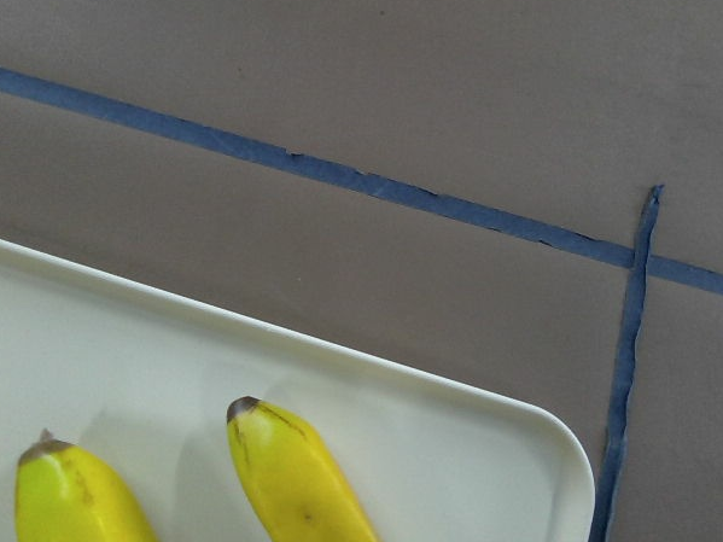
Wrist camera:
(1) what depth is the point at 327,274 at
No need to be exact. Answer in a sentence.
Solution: The depth at the point at 327,274 is 0.23 m.
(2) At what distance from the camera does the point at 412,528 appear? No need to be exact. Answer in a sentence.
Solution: In this image, the depth of the point at 412,528 is roughly 0.22 m.
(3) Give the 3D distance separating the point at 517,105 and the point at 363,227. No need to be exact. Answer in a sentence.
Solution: Taking depth into account, the point at 517,105 and the point at 363,227 are 0.09 m apart.
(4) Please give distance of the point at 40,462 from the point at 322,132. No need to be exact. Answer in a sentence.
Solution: The estimated distance from the point at 322,132 to the point at 40,462 is 0.16 m.
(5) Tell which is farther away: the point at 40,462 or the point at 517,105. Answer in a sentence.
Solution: Of the point at 40,462 and the point at 517,105, the one with the larger depth is the point at 517,105.
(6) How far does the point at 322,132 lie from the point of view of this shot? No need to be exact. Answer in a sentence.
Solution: The depth of the point at 322,132 is 0.24 m.
